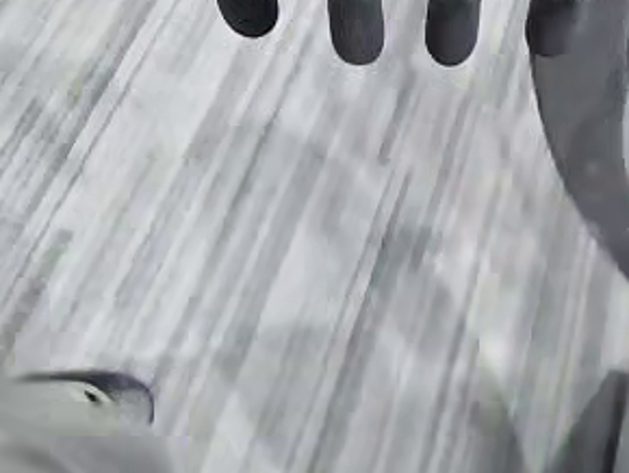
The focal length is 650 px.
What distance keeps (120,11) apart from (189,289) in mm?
254

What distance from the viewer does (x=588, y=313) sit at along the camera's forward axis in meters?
0.647

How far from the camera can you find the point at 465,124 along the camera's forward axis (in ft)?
2.191

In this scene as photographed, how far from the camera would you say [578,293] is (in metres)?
0.650

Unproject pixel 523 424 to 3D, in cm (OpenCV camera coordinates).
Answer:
(19.4, 17.5, 61.2)

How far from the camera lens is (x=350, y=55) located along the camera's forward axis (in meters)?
0.187

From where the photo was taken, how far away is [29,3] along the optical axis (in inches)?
24.03

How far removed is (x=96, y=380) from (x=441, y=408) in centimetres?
27.4

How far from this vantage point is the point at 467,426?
60.4 centimetres

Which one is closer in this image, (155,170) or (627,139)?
(627,139)

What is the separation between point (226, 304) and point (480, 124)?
1.000 feet

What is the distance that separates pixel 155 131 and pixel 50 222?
0.104m

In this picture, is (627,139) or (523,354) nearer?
(627,139)

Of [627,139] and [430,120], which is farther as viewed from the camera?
[430,120]

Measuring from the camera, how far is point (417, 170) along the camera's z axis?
0.646 meters

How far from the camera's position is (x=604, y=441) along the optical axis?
0.621 m

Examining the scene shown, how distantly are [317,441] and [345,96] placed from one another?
0.310m

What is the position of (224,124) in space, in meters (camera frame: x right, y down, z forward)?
(-0.078, -0.102, 0.619)

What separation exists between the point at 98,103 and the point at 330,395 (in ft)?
1.026

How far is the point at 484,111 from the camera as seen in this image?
0.676m

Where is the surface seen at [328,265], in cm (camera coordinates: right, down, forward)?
(1.4, 2.5, 61.0)
